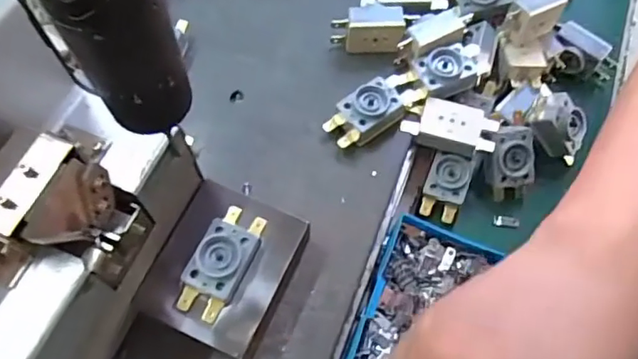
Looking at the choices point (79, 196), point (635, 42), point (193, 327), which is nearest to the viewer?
point (79, 196)

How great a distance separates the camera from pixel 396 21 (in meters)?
0.353

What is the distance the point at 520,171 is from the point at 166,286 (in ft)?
0.759

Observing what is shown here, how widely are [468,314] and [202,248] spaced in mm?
136

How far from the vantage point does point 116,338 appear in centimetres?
27.1

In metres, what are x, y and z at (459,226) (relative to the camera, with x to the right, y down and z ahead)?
(0.093, 0.031, 0.353)

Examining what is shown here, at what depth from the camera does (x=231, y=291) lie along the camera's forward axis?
27.2 centimetres

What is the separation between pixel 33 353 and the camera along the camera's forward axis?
21.1 cm

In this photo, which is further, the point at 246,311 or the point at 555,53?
the point at 555,53

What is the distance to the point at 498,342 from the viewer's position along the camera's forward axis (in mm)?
215

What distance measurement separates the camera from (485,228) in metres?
0.355

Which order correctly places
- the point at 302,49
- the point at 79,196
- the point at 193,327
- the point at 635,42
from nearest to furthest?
the point at 79,196
the point at 193,327
the point at 302,49
the point at 635,42

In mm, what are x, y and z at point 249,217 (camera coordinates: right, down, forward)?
(-39, 21, 297)

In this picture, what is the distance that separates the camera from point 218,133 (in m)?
0.346

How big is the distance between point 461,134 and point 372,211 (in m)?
0.077

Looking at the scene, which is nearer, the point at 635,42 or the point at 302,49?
the point at 302,49

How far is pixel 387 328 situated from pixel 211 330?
10.8 centimetres

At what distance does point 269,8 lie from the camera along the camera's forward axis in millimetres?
390

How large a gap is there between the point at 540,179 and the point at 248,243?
21.6 cm

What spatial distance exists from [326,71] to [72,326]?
0.224 m

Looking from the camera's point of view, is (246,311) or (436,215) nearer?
(246,311)

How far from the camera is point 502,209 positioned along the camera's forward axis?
1.190ft

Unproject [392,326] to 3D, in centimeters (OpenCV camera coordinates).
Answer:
(4.4, 8.8, 32.0)
